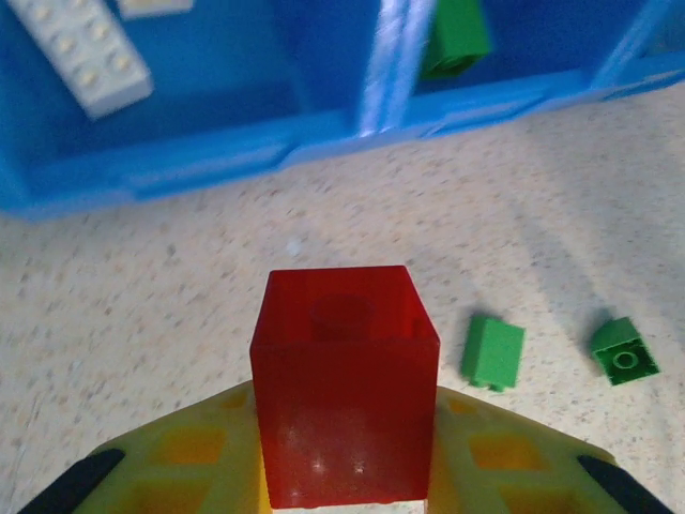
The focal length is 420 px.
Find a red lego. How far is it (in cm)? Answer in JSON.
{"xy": [346, 347], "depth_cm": 6.9}
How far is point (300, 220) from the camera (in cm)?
23.6
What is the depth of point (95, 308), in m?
0.199
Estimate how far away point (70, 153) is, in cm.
19.7
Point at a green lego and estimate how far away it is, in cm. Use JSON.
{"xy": [619, 348], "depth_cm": 28.7}
